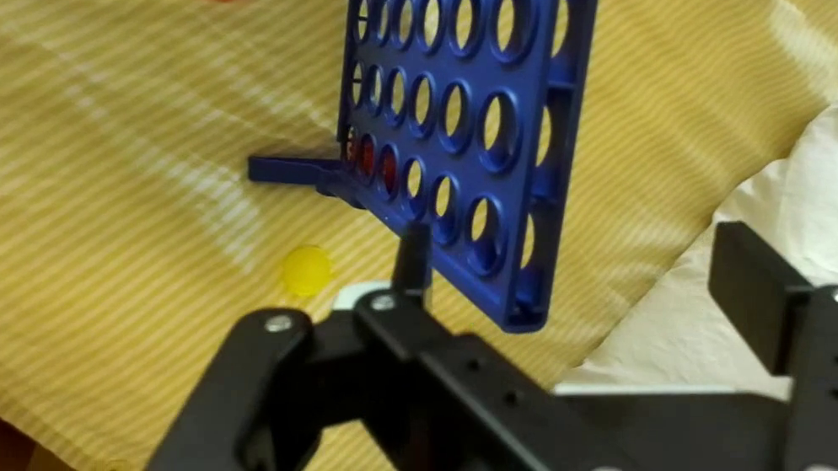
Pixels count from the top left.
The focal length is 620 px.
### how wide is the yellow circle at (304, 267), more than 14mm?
yes

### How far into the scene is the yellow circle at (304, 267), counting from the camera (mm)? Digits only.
395

